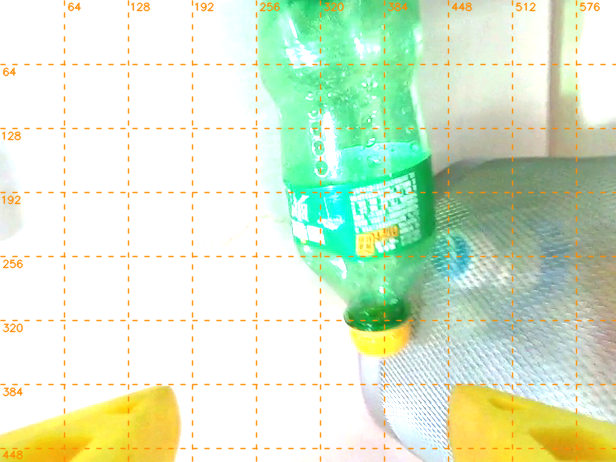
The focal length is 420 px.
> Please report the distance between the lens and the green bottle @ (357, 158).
146 mm.
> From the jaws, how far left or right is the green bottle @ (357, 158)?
16 mm right.
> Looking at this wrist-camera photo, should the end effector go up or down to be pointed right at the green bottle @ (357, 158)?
Up.
